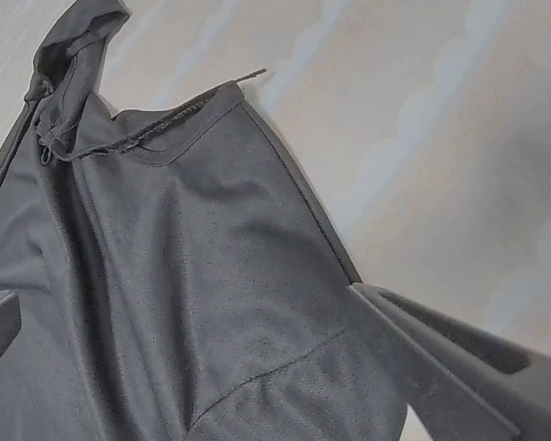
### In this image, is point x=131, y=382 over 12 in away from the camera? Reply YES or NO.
NO

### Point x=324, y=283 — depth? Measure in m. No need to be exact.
Approximately 0.16 m

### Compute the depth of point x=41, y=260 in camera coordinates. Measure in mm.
Approximately 261 mm

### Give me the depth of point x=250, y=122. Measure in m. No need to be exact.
Approximately 0.19 m

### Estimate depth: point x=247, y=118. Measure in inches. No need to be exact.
Approximately 7 in

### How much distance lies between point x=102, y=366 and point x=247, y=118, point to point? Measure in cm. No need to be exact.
Approximately 18 cm

